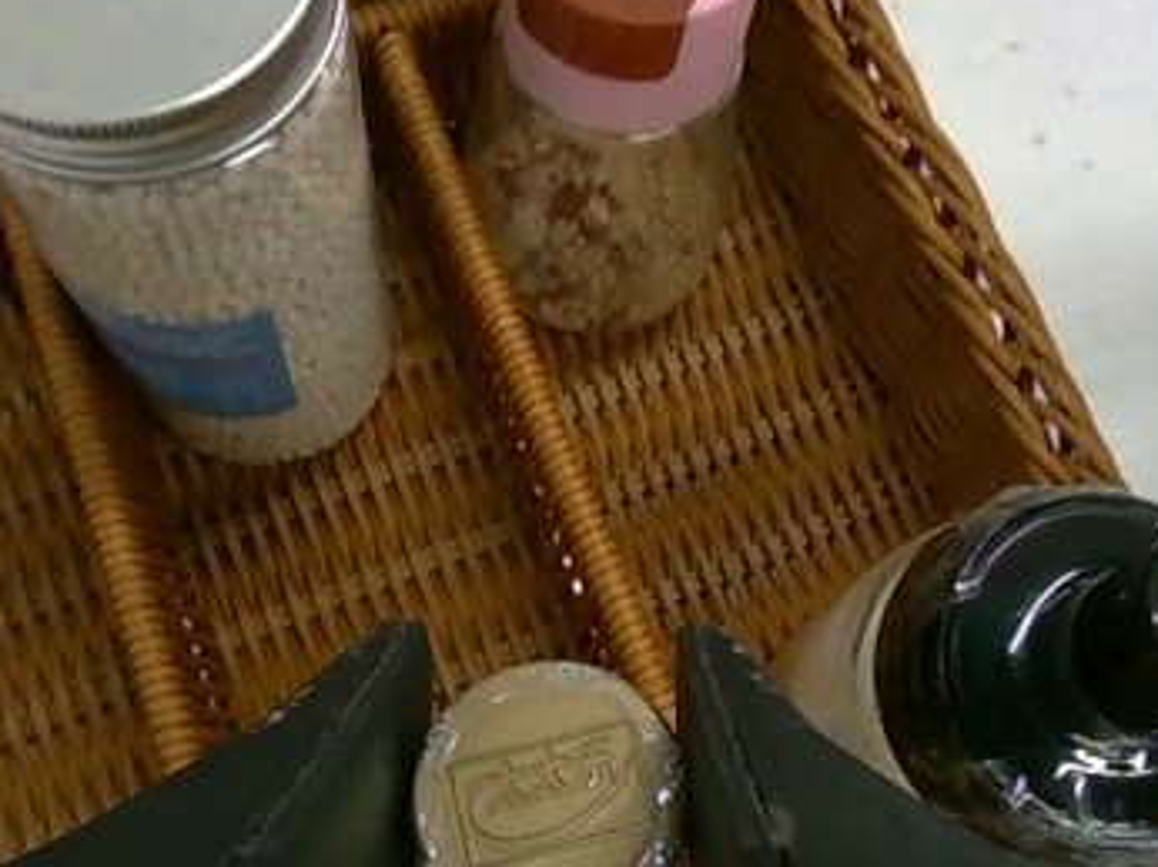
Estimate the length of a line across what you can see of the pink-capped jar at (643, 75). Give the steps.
Real size ≈ 4.6 cm
Opposite edges: (494, 53), (736, 90)
Size in the image = sqrt((736 - 494)^2 + (90 - 53)^2) = 245 px
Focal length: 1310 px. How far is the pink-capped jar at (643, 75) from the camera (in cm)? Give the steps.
Distance from the camera = focal length * real size / size in the image = 1310 * 4.6 / 245 = 24.6 cm
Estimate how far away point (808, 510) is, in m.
0.312
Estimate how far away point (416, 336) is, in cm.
31.6
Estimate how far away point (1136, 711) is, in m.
0.175
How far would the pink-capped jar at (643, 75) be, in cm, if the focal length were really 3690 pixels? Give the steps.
Distance from the camera = focal length * real size / size in the image = 3690 * 4.6 / 245 = 69.3 cm
